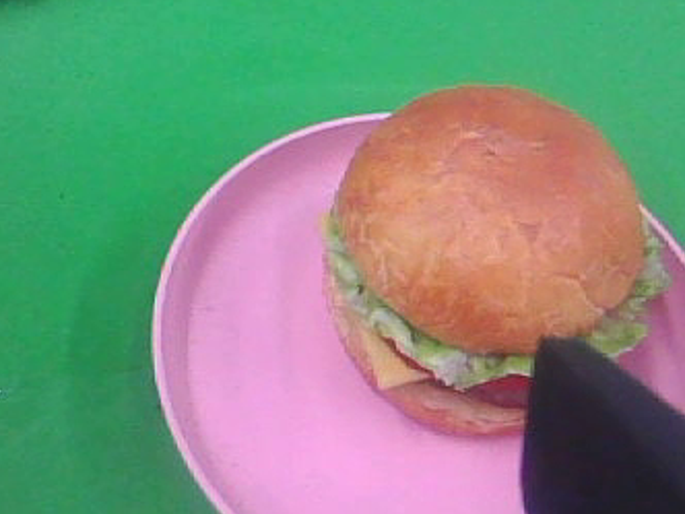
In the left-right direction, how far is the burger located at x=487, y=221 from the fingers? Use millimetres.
Something like 75 mm right.
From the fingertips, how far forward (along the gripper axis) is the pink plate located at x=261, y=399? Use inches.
7.9 in from the fingertips.
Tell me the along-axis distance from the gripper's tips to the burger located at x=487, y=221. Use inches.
6.7 in from the fingertips.
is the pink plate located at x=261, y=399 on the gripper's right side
yes
